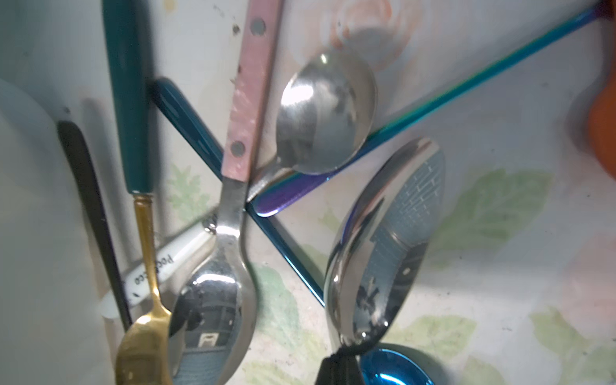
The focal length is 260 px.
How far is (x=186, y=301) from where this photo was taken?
0.417ft

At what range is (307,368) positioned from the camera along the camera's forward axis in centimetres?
7.8

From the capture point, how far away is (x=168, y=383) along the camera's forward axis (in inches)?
4.91

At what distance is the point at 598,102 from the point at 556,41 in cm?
2.8

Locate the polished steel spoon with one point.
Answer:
(385,237)

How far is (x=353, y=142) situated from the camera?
111 millimetres

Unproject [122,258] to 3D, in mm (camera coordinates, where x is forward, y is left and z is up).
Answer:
(154, 102, -35)

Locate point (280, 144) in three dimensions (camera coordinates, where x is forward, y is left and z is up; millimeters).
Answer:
(118, 11, 19)

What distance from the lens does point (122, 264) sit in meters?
0.155

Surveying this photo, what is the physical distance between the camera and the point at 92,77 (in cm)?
14.6

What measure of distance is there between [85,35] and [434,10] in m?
0.162

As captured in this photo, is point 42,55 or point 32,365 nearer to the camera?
point 32,365

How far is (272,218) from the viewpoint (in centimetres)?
13.3

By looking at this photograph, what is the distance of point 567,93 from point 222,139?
5.96 inches

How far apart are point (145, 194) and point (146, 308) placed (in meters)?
0.061

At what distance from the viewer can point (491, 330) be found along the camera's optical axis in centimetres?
11.6

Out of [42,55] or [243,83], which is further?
[42,55]
